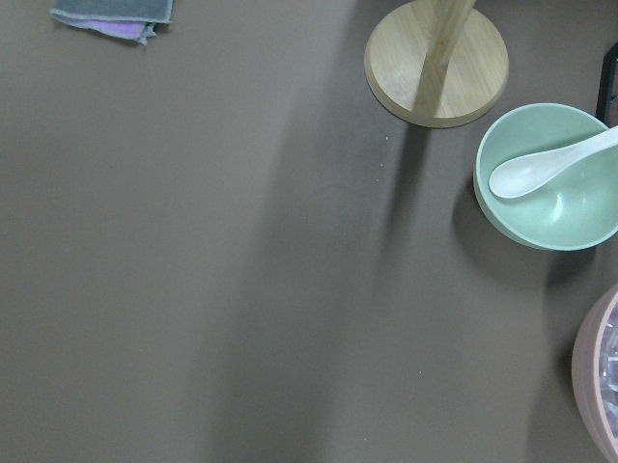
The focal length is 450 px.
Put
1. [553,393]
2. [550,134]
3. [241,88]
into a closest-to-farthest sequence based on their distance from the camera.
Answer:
[553,393] → [550,134] → [241,88]

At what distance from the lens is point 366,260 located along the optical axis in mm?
424

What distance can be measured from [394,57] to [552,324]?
30.4cm

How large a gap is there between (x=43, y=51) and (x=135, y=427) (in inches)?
16.20

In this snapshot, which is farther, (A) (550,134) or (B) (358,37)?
(B) (358,37)

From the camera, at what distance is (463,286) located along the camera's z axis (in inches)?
16.34

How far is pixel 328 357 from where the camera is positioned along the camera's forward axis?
403 millimetres

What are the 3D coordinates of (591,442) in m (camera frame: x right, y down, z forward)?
(0.240, 0.182, 0.379)

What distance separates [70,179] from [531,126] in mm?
452

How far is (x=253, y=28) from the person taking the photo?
49.3cm

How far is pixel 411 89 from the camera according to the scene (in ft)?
1.501

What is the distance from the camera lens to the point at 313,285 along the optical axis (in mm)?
420

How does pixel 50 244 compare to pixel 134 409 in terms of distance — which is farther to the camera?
pixel 50 244

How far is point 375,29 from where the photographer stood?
1.576 ft

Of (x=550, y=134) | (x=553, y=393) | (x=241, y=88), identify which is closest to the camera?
(x=553, y=393)

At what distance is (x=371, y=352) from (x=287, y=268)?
0.357 ft

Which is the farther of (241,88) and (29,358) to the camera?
(241,88)

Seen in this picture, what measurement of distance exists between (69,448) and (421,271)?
1.152 feet

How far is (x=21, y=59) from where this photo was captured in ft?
1.613

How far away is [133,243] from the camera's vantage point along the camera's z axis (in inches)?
17.10

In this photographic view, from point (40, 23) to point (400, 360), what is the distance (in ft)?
1.747

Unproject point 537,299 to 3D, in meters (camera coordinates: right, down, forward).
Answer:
(0.209, 0.064, 0.410)

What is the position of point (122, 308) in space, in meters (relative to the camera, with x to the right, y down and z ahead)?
(-0.176, 0.073, 0.419)
